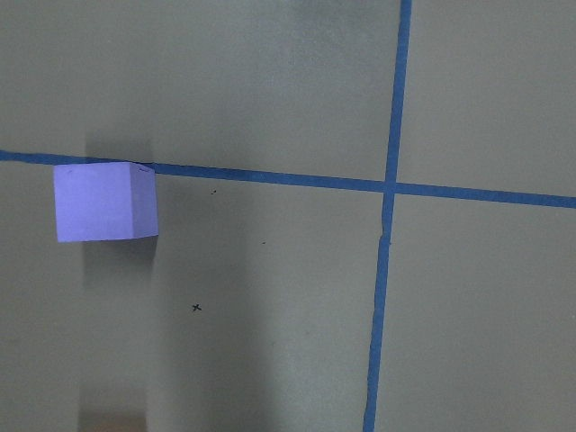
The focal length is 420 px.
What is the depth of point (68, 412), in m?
0.385
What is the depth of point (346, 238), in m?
0.382
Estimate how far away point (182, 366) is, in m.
0.384
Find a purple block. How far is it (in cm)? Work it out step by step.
Location: (104, 200)
Endpoints: (56, 203), (155, 198)
Apparent size = √((155 - 56)² + (203 - 198)²) = 99 px
Real size ≈ 7.8 cm
Distance from the camera = focal length · real size / apparent size = 420 · 7.8 / 99 = 33.1 cm
